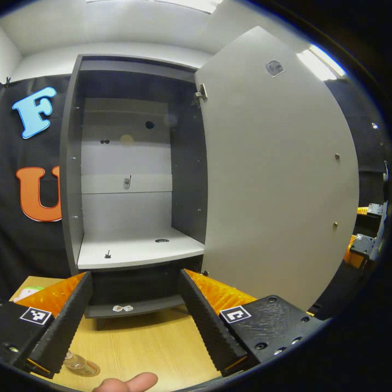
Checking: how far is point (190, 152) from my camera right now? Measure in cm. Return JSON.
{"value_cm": 54}
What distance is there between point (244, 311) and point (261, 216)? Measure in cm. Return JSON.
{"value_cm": 26}
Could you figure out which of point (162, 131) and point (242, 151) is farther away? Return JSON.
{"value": "point (162, 131)"}
